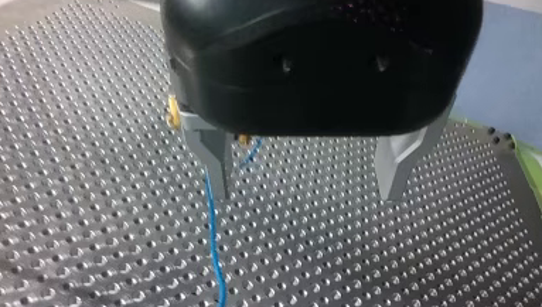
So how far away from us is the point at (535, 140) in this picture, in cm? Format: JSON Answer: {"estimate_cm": 80.6}
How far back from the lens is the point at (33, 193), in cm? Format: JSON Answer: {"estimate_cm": 38.0}
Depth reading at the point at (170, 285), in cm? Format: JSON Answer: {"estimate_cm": 34.8}
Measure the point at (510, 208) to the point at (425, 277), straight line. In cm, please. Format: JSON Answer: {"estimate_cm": 23.2}
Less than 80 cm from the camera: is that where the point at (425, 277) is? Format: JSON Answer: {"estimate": true}
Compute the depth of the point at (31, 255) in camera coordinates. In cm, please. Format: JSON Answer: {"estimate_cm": 33.4}
